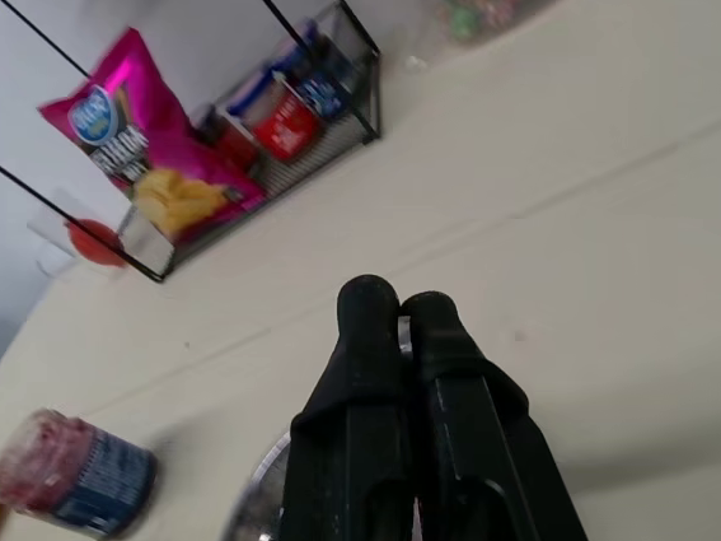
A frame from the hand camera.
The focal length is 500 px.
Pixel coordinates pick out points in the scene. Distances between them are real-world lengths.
Estimate the distance that separates pixel x=266, y=79 and pixel x=640, y=525. Reply in plain English.
=> I'd say 44.2 cm.
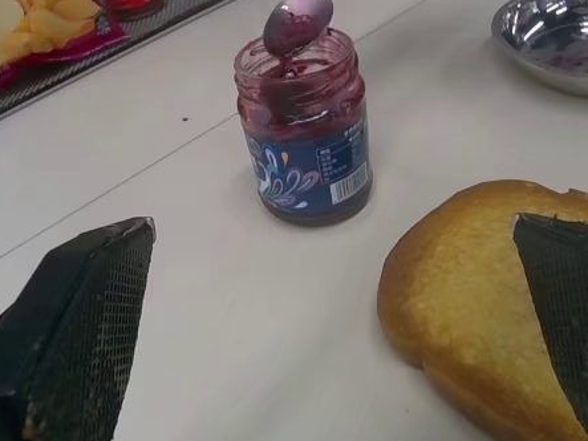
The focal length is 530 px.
Estimate the distance that separates pixel x=328, y=21 and pixel x=282, y=432. Reply in plain English.
=> I'd say 16.4 cm.
